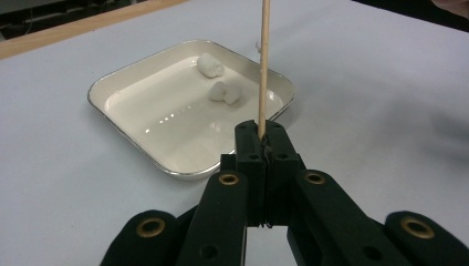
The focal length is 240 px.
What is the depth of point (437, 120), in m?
0.24
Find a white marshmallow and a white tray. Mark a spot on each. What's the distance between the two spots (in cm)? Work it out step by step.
White marshmallow: at (210, 68), depth ≈ 25.9 cm
White tray: at (150, 98), depth ≈ 23.7 cm
Offset in the image plane ≈ 6.7 cm
Depth offset = 25.9 - 23.7 = 2.2 cm
Straight-line distance = √(offset in the image plane² + depth offset²) = √(6.7² + 2.2²) = 7.1 cm
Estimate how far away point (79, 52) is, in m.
0.29
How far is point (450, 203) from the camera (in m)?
0.17
